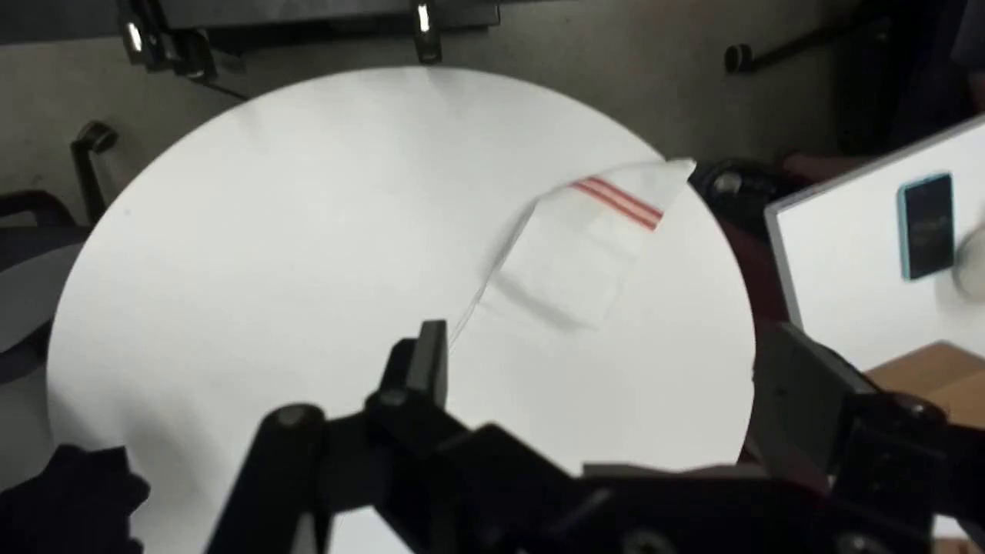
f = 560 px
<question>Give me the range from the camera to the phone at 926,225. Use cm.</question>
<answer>73.0 cm or so.</answer>
